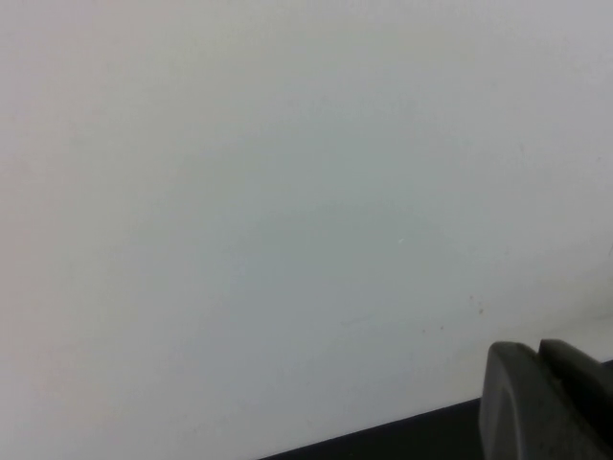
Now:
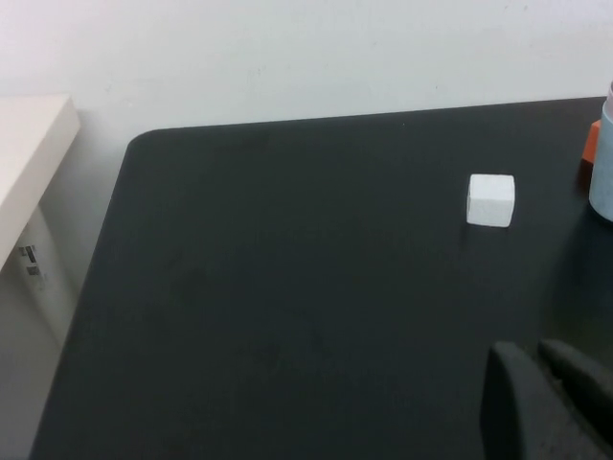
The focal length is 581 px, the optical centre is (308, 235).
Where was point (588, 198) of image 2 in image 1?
out of view
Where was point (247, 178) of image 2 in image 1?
out of view
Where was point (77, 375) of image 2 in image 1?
out of view
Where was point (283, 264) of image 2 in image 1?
out of view
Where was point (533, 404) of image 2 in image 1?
on the gripper
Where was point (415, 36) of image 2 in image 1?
[336, 376]
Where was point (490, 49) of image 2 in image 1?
[410, 371]
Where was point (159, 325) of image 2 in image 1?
out of view
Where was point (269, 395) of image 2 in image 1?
out of view
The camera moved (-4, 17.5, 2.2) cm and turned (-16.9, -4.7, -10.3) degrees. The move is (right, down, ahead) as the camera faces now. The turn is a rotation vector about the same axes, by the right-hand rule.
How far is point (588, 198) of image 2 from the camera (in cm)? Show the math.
Match in image 1: out of view, so can't triangulate
Depth ≈ 50.2 cm
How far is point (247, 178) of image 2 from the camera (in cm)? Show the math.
Match in image 1: out of view, so can't triangulate
Depth ≈ 55.6 cm
